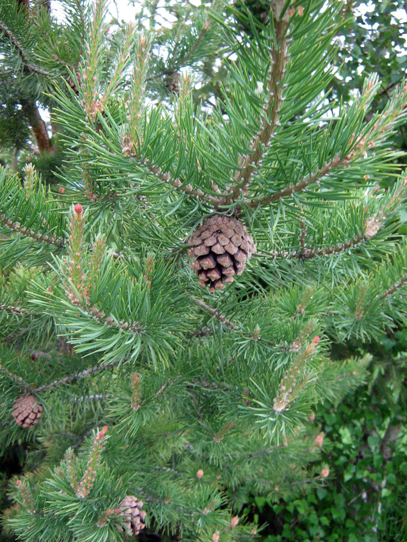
What's the as-the-crow-flies distance from the pine branch at (x=267, y=117) to the mature pine cone at (x=220, y=250) (mm)? No need to be exact.
~98 mm
Is the pine branch at (x=267, y=117) in front of the mature pine cone at (x=220, y=250), as seen from the camera?
Yes
How far is the spot at pixel (x=189, y=180) located from the spot at pixel (x=87, y=322) (mm)? No need to be exact.
~117 mm
From the viewpoint of this shot, is the spot at pixel (x=294, y=70) under 130 mm away?
No
Tell me the distance from the viewpoint to the spot at pixel (x=87, y=322). Use mm. No need to be exact.
~370 mm
Has the spot at pixel (x=189, y=180) got more than 180 mm of space between it and the camera?
Yes
